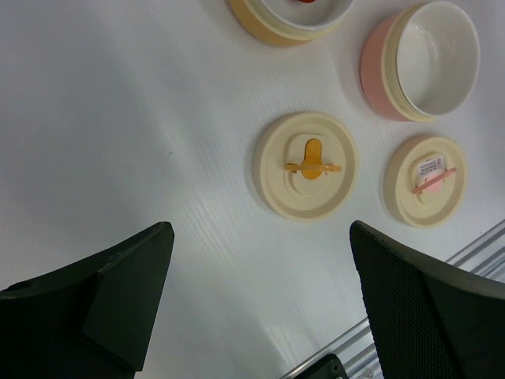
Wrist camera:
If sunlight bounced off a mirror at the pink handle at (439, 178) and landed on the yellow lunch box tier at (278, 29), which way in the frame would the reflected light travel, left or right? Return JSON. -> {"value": "left"}
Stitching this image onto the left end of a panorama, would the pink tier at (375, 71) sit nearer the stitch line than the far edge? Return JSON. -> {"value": "yes"}
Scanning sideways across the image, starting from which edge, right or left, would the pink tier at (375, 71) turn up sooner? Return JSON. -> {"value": "right"}
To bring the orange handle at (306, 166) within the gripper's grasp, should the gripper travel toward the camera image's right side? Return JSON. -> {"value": "yes"}
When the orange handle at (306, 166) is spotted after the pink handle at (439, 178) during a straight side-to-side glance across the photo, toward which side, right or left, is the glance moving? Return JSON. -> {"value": "left"}
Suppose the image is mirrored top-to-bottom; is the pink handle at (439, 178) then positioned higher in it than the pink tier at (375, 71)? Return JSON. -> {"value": "yes"}
